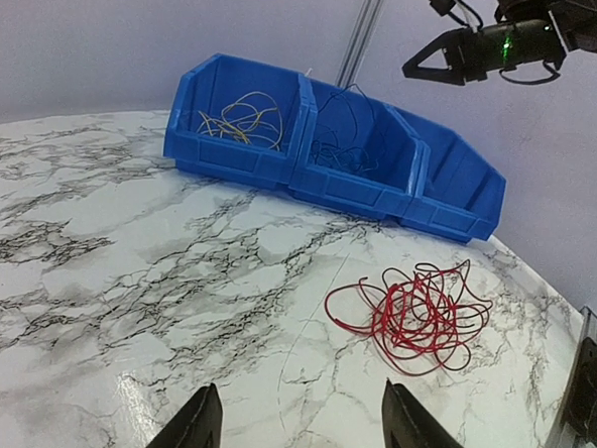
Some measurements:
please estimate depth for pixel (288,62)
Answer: 67.8 centimetres
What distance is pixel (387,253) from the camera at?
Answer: 39.2 centimetres
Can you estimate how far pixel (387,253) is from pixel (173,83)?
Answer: 47.2 centimetres
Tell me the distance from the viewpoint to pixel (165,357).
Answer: 21.1 centimetres
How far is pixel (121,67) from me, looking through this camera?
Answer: 47.7 centimetres
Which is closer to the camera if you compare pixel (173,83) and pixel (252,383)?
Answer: Pixel (252,383)
